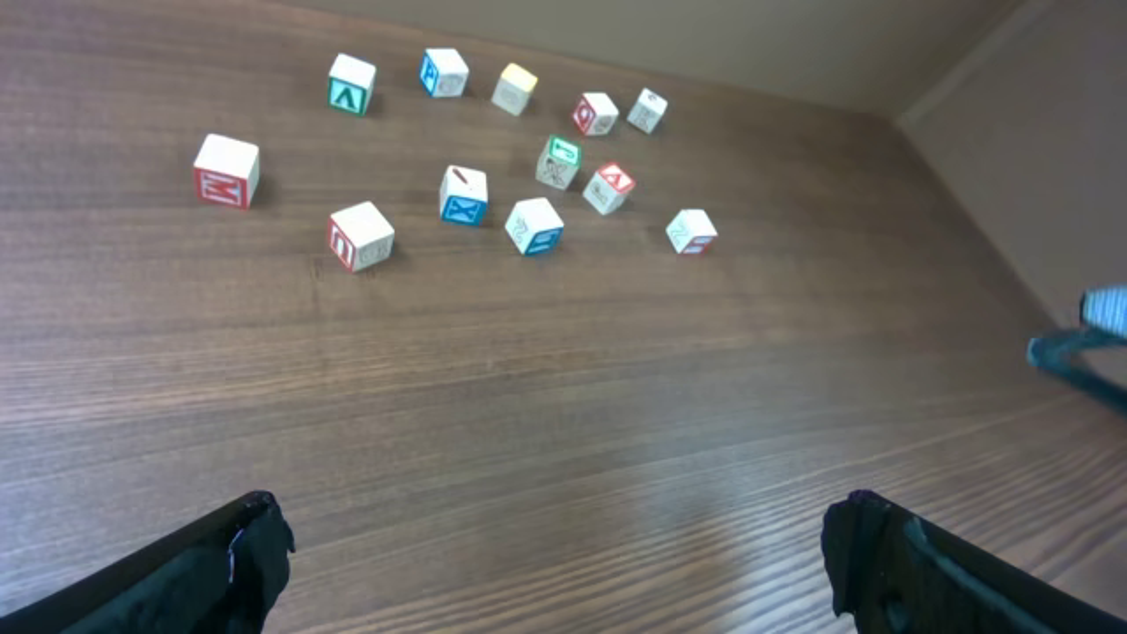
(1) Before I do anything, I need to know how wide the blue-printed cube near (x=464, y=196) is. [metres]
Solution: Around 0.034 metres
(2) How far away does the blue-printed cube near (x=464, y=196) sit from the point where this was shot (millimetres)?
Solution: Around 423 millimetres
